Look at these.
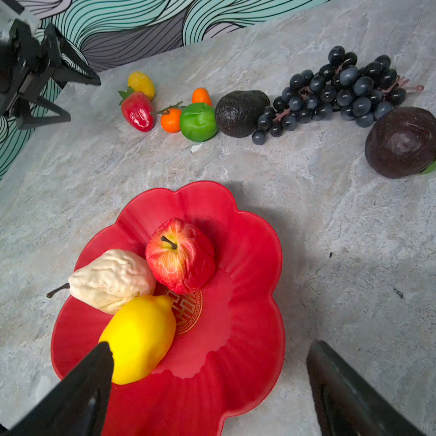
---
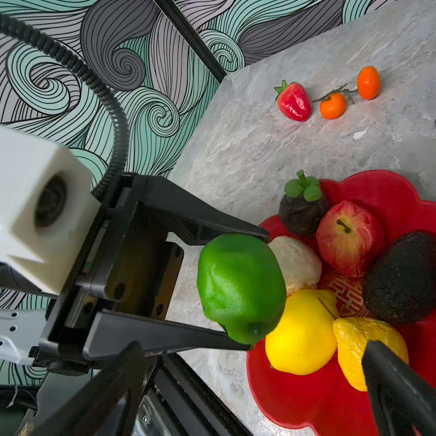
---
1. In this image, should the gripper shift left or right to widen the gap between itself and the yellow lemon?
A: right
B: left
B
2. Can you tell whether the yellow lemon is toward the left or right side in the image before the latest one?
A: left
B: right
A
